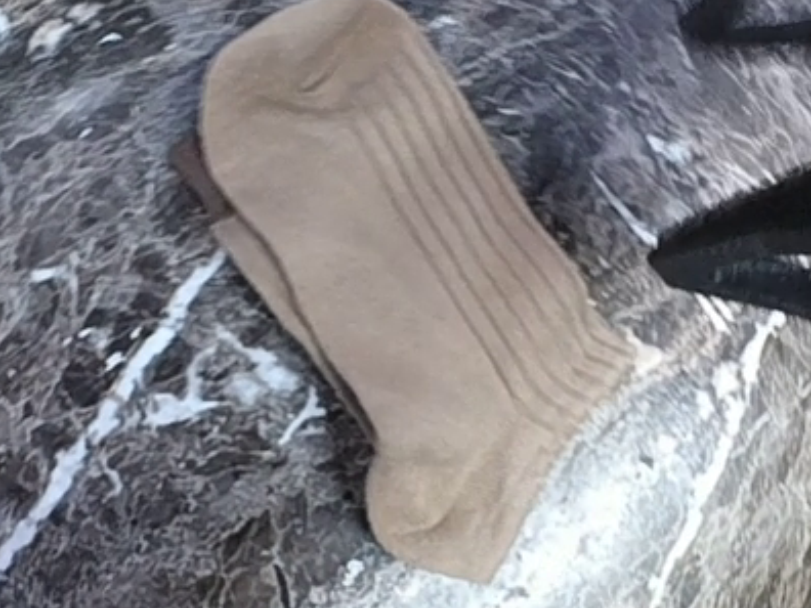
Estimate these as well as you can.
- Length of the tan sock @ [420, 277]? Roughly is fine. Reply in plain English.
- close to 15 cm
